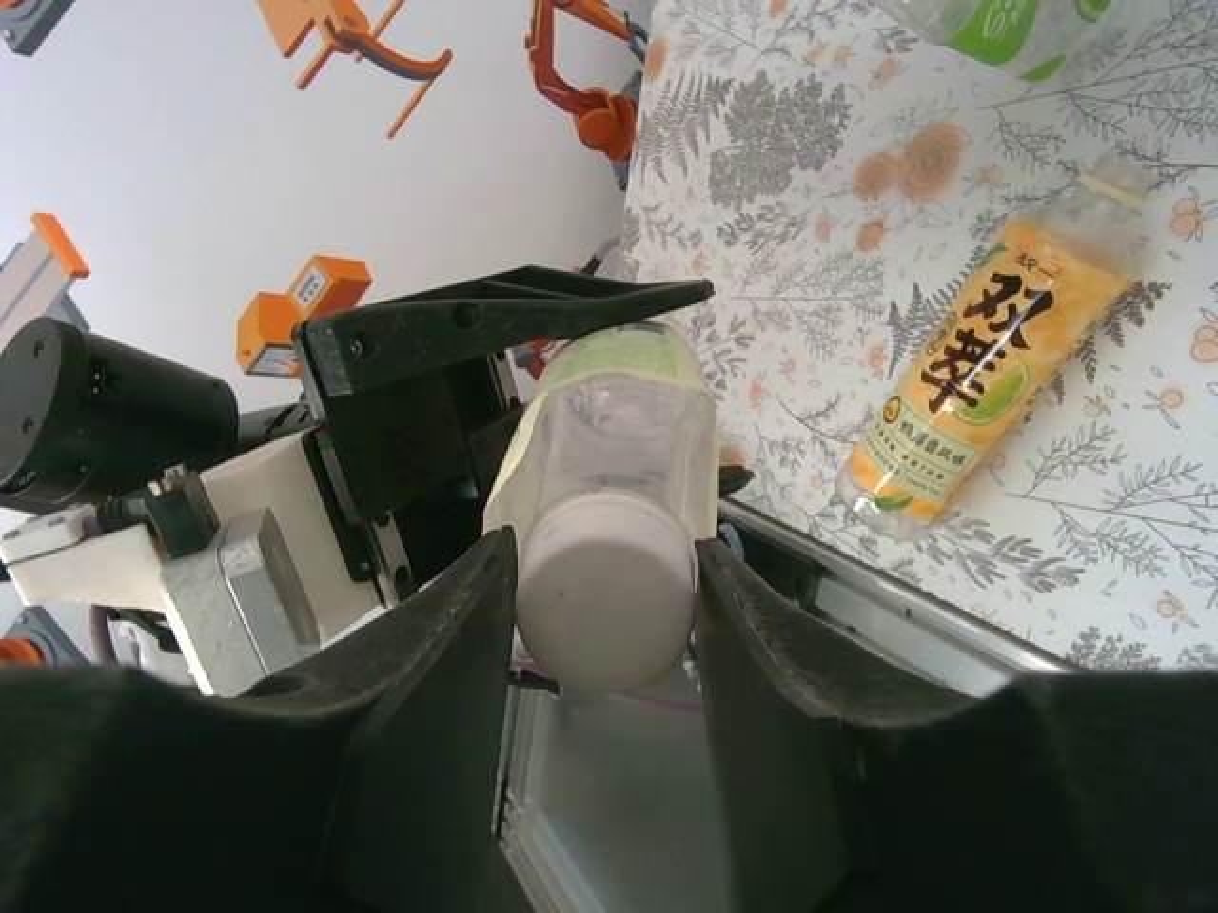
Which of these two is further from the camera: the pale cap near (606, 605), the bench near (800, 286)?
It would be the bench.
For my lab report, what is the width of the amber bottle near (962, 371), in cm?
About 5.7 cm across.
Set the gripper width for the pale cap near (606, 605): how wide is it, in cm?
3.1 cm
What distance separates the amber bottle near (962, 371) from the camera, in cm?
The camera is 36.8 cm from the amber bottle near (962, 371).
